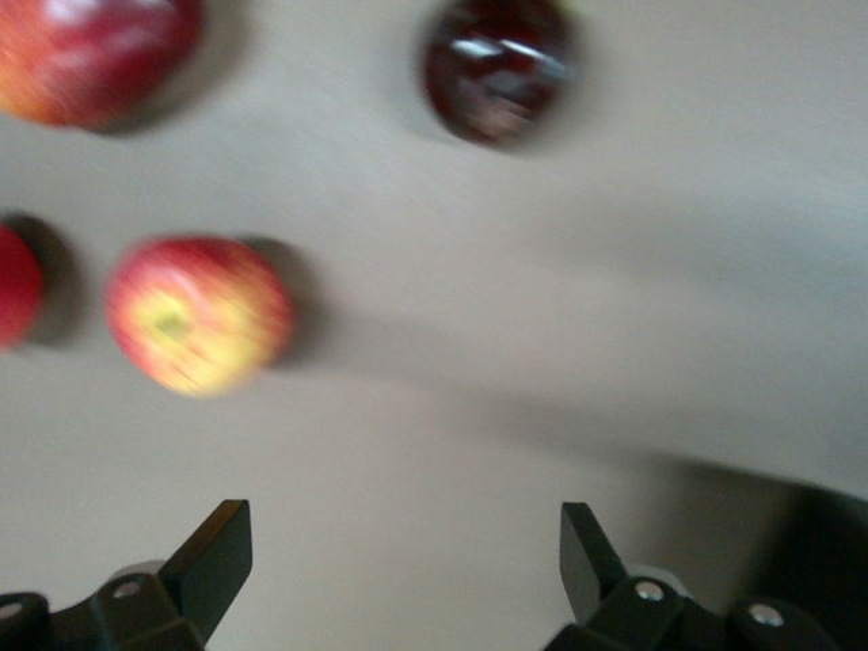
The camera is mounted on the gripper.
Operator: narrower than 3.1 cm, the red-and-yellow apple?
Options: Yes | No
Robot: No
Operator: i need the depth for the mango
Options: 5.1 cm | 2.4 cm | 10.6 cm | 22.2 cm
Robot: 22.2 cm
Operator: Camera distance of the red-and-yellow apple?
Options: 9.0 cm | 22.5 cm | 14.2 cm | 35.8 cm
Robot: 22.5 cm
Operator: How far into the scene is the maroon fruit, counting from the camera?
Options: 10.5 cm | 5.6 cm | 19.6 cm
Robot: 19.6 cm
